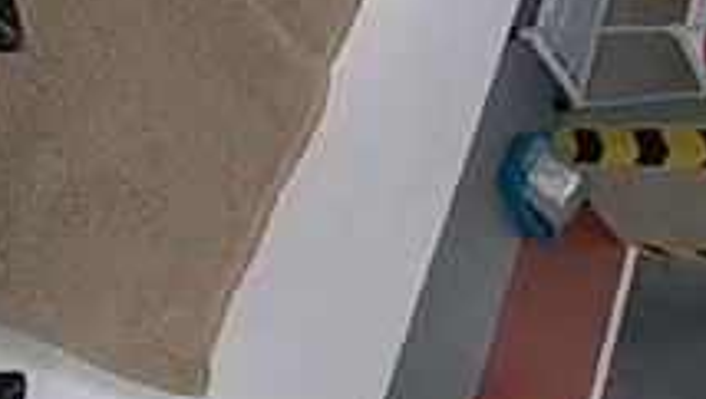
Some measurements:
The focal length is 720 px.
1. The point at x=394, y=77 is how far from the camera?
17.8 inches
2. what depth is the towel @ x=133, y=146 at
12.0 inches
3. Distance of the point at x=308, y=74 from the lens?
15.0 inches
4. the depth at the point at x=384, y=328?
18.0 inches
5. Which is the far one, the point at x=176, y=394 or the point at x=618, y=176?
the point at x=618, y=176
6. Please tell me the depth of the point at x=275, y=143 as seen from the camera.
14.5 inches
